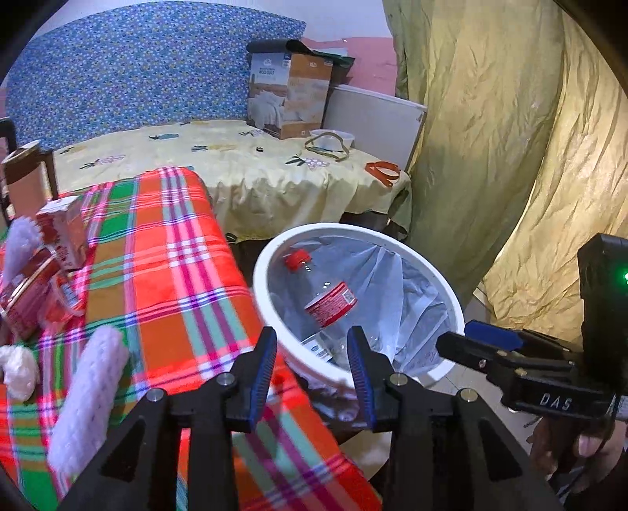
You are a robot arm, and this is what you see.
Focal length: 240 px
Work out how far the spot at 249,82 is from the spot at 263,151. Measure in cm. 74.6 centimetres or so.
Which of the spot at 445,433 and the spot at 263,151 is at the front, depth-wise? The spot at 445,433 is closer to the camera.
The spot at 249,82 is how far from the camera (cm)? About 110.0 centimetres from the camera.
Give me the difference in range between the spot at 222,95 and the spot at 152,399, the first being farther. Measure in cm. Estimated 105.0 centimetres.
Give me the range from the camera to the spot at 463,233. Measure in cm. Estimated at 82.3 centimetres.
